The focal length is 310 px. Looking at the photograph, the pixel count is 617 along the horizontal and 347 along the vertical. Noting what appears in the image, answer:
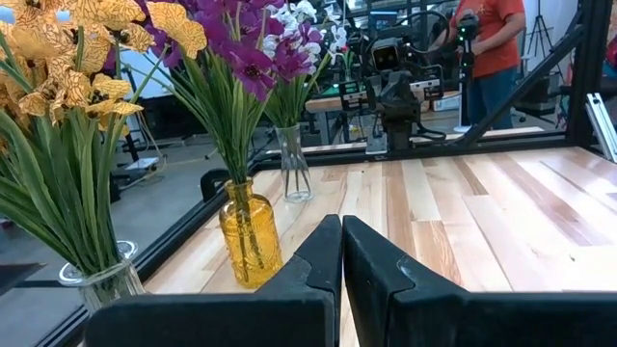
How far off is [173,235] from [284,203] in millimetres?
202

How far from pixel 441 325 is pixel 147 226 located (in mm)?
3026

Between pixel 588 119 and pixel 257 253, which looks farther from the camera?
pixel 588 119

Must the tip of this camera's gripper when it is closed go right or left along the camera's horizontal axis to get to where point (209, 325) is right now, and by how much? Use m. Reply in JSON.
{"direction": "left", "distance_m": 0.022}

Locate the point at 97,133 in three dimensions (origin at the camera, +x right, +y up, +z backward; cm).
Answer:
(-12.1, 2.4, -17.5)

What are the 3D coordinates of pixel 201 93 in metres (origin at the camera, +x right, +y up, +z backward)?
(-0.109, 0.082, -0.306)

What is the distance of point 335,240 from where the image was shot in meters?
0.084

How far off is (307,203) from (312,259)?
51.2 cm

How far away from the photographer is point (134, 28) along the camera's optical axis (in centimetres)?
16.4

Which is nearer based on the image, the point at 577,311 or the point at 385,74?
the point at 577,311

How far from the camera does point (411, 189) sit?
1.890 ft

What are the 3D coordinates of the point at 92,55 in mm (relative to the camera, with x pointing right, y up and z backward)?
(-112, 62, -158)

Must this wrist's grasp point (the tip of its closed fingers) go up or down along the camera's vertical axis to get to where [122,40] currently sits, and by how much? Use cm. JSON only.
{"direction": "up", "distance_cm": 9.1}

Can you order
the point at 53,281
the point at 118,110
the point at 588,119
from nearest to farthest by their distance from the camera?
the point at 118,110, the point at 588,119, the point at 53,281

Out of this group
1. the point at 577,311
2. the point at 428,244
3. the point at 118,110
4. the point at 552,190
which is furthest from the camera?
the point at 552,190

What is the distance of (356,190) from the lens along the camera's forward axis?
0.609m

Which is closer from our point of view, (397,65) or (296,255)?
(296,255)

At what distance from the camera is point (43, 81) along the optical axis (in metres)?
0.148

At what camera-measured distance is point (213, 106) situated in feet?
1.026

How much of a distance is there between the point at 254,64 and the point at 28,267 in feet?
9.856

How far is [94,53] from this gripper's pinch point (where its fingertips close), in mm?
155

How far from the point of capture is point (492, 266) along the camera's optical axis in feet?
1.151

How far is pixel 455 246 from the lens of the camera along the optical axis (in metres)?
0.397

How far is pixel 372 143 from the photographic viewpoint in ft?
2.668

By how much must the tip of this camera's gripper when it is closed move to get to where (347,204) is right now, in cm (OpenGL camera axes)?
(5.4, -3.1, -44.5)

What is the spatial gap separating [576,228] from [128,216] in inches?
130.00

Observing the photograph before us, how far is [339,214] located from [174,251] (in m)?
0.271
